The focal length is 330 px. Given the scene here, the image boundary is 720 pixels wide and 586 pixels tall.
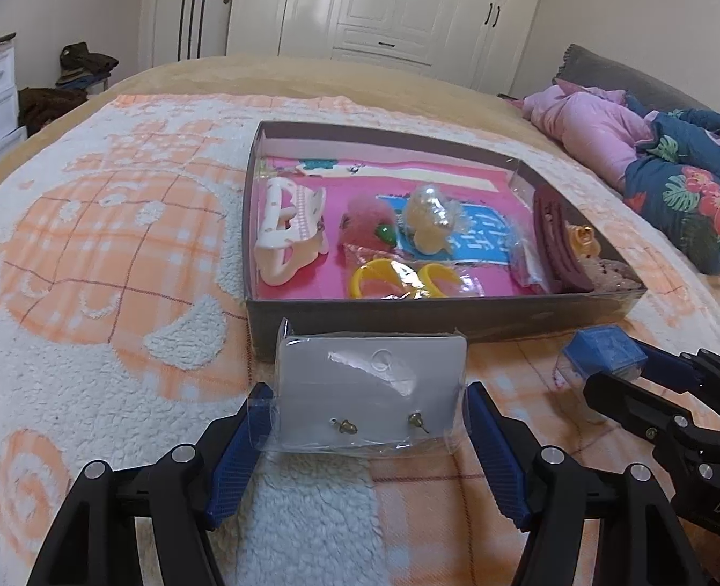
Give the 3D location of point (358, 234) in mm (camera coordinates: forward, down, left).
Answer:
(185, -33, 1)

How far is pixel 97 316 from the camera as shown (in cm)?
13.3

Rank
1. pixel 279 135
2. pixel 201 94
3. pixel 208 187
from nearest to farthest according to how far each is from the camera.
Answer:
pixel 208 187
pixel 279 135
pixel 201 94

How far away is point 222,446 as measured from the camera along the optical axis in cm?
7.7

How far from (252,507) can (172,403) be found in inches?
2.13

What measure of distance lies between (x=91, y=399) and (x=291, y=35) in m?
2.649

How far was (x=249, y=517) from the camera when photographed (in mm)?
88

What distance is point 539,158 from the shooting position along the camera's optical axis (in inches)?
21.90

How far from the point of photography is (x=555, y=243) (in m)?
0.222

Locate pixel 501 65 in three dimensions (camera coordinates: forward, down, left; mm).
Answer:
(2148, -1961, -1194)

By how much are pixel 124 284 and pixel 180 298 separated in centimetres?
3.8

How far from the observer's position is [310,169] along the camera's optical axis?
28.2 cm

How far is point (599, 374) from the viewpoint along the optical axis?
111 millimetres

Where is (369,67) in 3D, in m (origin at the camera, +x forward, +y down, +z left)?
(1.190, -0.976, -0.035)

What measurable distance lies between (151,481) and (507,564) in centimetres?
12.6

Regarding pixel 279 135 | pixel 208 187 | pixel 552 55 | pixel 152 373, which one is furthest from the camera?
pixel 552 55

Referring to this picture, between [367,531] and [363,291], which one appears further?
[363,291]

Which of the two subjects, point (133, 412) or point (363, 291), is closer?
point (133, 412)

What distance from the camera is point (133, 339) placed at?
13.1cm

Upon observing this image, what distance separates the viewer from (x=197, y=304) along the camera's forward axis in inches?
6.15

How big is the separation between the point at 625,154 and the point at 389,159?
0.746m

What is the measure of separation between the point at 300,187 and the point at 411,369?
14.8cm
